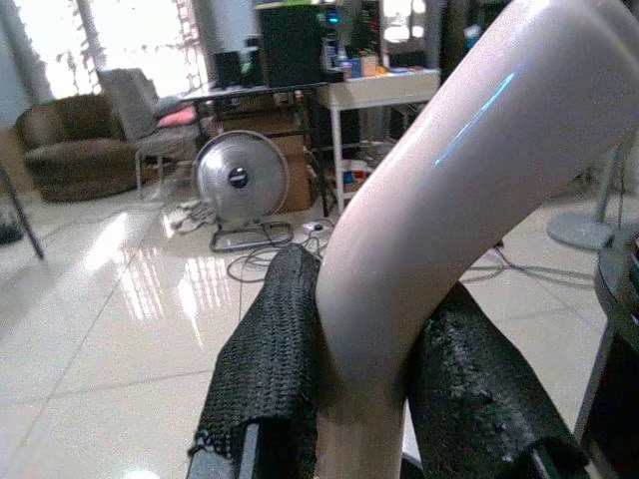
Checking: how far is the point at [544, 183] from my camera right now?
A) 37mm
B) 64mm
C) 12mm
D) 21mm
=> B) 64mm
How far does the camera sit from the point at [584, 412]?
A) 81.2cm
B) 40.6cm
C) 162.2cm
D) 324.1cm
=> A) 81.2cm
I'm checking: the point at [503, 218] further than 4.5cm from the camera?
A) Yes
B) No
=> A) Yes
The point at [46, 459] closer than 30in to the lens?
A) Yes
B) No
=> B) No
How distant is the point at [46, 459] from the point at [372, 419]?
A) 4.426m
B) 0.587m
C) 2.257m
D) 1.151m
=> D) 1.151m
